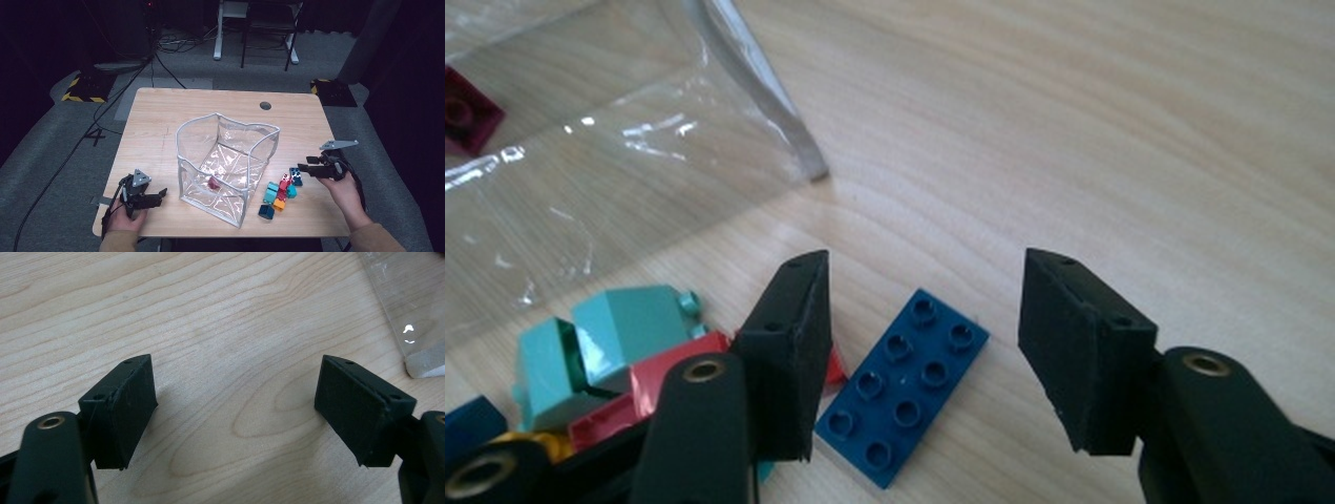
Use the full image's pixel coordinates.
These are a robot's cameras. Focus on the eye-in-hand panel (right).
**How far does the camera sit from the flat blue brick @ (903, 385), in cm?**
16.0 cm

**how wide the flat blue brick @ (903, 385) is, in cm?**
3.2 cm

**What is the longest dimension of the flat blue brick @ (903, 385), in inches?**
2.5 in

